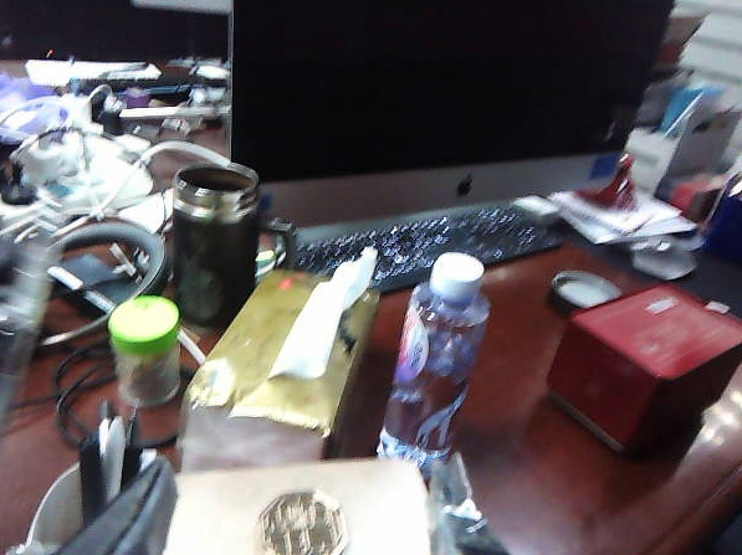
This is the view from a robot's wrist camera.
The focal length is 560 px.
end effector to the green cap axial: 0.284 meters
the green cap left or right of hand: left
